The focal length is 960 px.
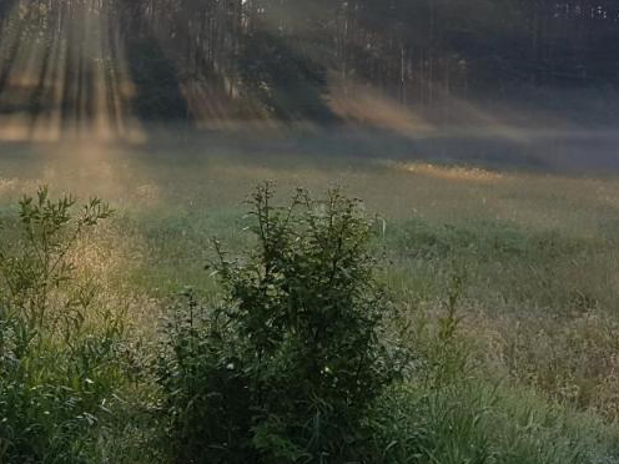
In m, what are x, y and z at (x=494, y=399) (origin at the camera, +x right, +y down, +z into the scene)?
(0.94, 0.85, 5.30)

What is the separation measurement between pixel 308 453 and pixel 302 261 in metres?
0.76

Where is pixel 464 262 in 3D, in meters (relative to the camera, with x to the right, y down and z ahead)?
(1.77, 0.32, 11.55)

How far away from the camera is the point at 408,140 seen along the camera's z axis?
4276 centimetres

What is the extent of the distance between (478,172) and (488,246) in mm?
18508

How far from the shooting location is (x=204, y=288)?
27.5ft

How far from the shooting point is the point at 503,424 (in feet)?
15.3

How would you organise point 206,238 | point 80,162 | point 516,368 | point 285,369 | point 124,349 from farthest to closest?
point 80,162 → point 206,238 → point 516,368 → point 124,349 → point 285,369

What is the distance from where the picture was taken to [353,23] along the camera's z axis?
50366 mm

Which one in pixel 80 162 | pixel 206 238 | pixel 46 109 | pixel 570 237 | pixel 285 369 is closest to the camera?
pixel 285 369

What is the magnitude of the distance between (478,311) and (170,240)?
14.4ft

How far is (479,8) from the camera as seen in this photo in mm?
51007

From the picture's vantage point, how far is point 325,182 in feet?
78.6

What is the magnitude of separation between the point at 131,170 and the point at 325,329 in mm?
21973

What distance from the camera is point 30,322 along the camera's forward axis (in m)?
4.66

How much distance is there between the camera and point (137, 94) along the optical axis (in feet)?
138

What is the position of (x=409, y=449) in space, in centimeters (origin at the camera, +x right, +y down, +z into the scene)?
(39, 87, 413)

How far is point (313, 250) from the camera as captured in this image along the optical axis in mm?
4089

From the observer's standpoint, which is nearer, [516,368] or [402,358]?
[402,358]

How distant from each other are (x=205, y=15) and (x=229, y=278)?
4371 centimetres

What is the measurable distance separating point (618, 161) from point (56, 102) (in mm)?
23569

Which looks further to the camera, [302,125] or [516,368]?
[302,125]
